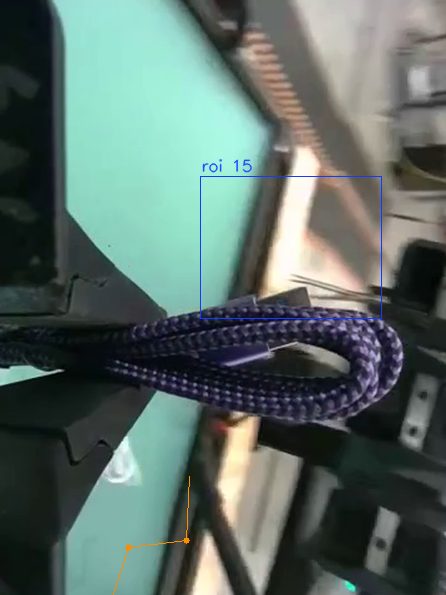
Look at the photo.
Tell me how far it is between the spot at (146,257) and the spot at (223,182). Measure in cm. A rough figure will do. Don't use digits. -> seventeen centimetres
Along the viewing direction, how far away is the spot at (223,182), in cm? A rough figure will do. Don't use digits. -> fifty-five centimetres
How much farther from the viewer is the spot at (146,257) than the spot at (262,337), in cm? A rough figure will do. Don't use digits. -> thirty-seven centimetres
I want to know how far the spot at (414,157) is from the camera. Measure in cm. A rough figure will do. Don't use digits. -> four hundred sixty centimetres
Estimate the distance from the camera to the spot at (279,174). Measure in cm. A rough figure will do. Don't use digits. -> sixty-six centimetres
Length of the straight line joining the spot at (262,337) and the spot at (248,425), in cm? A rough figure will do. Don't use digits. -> fifty-nine centimetres
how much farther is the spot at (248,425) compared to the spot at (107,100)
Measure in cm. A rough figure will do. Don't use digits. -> twenty-three centimetres
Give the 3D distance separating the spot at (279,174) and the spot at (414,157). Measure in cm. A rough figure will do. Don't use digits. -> four hundred sixty-six centimetres
